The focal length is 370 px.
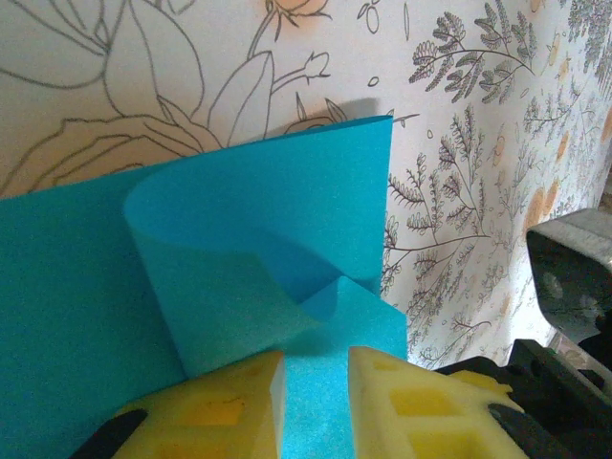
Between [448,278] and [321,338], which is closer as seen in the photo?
[321,338]

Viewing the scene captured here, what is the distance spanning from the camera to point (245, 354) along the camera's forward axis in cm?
8.0

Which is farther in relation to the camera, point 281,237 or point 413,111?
point 413,111

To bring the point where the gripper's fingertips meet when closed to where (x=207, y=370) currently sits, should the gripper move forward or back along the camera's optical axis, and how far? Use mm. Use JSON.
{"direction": "back", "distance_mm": 19}

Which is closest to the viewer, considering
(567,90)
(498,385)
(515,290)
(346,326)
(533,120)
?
(346,326)

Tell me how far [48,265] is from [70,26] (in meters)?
0.03

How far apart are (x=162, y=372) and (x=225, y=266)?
0.02 m

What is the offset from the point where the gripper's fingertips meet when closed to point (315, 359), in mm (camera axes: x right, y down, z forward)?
(0, 0, 4)

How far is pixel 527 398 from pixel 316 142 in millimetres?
125

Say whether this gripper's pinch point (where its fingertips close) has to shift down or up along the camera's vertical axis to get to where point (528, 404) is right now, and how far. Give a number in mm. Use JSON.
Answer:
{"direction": "down", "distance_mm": 28}

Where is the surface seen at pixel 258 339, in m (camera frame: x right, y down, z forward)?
(-0.011, 0.024, 0.081)

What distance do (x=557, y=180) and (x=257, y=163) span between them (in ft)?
0.93

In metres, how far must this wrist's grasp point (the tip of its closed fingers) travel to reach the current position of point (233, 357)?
0.03

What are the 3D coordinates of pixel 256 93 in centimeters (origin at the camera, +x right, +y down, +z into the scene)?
(-1.0, -2.5, 6.9)

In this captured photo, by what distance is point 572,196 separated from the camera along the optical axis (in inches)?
13.44

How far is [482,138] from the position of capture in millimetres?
152

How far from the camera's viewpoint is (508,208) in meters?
0.20

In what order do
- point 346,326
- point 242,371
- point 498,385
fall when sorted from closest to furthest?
point 242,371 → point 346,326 → point 498,385

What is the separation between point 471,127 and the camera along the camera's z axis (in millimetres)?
141

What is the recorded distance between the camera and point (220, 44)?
0.202ft

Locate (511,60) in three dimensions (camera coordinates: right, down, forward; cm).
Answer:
(8.3, -7.0, 15.1)

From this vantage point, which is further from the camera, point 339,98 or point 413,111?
point 413,111

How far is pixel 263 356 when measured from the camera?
8.5cm

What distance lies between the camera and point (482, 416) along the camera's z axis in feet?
0.20

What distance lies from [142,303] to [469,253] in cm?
15.6

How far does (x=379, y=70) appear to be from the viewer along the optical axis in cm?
9.3
